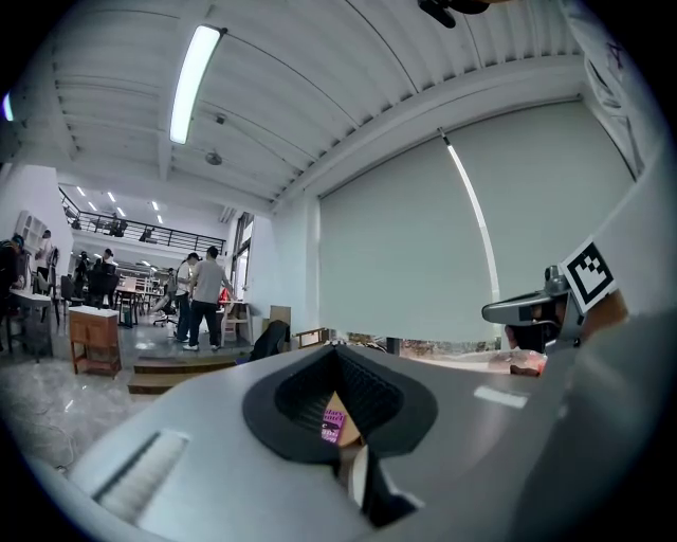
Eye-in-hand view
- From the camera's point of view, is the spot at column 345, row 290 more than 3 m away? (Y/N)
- N
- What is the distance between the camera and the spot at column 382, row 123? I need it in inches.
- approx. 49.7 in
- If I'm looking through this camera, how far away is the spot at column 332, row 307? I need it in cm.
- approx. 180.1 cm
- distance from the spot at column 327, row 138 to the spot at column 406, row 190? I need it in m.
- approx. 1.141 m
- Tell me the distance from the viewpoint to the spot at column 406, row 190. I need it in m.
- approx. 1.355 m
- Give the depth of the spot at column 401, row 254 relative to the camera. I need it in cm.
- approx. 133.2 cm
